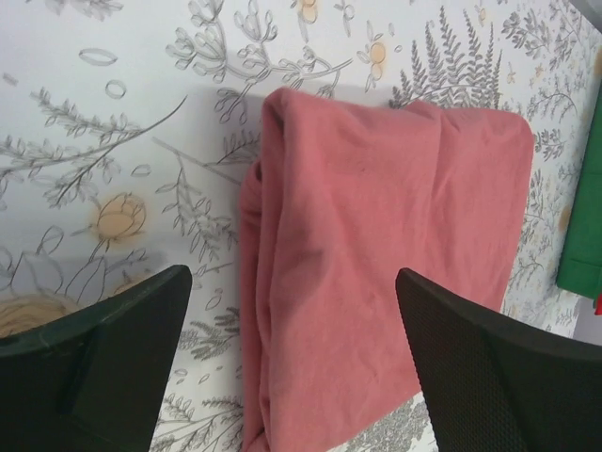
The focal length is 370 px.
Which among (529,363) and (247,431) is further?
(247,431)

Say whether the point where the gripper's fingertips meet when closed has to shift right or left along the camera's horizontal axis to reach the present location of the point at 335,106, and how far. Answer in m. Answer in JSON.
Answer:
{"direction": "right", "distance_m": 0.019}

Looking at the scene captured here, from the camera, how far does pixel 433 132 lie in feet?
0.668

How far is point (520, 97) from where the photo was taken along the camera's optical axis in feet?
1.124

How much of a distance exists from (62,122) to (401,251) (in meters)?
0.172

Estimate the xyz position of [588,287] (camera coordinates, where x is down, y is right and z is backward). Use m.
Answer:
(0.082, 0.416, -0.514)

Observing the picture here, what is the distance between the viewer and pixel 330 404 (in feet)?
0.627

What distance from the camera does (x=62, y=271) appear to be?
0.134m

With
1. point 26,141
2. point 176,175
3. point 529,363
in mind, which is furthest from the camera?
point 176,175

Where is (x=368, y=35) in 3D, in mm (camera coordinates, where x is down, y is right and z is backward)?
(-108, 42, -204)

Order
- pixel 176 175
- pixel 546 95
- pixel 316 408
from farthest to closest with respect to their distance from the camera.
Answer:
pixel 546 95
pixel 316 408
pixel 176 175

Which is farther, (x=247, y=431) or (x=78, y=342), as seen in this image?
(x=247, y=431)

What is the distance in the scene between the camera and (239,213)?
0.573 feet

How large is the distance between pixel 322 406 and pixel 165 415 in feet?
0.253

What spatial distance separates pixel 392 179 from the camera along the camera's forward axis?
0.191 metres

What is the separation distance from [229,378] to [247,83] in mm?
147

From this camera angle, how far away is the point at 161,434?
175 millimetres

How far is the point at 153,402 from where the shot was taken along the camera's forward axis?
11.3 cm

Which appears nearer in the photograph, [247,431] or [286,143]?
[286,143]

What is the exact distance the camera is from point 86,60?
0.408ft

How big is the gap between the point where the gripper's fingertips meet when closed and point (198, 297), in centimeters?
5.1

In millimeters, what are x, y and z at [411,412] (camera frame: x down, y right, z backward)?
(170, 109, -339)

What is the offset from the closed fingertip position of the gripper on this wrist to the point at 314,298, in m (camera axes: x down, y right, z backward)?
(0.013, 0.011, -0.017)

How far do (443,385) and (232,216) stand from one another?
0.113 m

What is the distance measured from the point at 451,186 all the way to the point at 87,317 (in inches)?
8.68

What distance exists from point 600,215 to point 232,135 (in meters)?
0.553

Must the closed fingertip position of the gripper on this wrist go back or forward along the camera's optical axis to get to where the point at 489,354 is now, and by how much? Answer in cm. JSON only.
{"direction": "back", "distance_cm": 7.3}
